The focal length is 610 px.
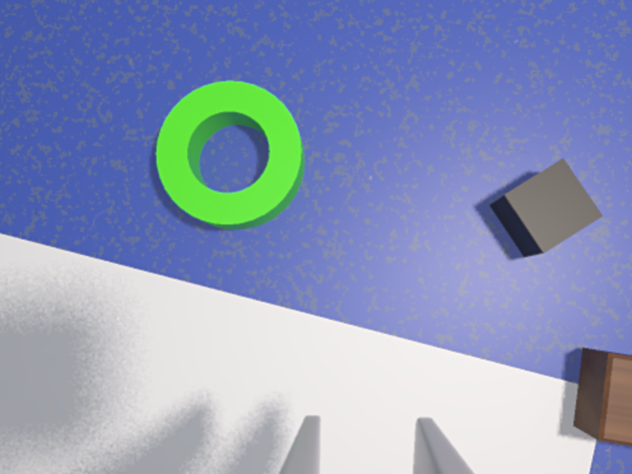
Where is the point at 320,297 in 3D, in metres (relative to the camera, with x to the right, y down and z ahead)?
(0.002, 0.024, 0.246)

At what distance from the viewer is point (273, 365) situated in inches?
9.56

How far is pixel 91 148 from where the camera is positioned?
0.258 m

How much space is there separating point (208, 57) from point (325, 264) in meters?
0.100

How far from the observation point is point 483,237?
24.5 cm

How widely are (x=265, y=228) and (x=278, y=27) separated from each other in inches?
3.37

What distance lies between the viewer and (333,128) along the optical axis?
0.253 meters

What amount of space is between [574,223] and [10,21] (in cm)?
24.6

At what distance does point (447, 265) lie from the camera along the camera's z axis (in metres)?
0.245

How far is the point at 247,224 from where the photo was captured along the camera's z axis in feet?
0.788

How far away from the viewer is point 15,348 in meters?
0.249

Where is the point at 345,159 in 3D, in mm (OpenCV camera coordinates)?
(12, -32, 251)

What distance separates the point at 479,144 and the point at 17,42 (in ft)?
0.660

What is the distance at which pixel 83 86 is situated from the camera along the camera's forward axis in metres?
0.261
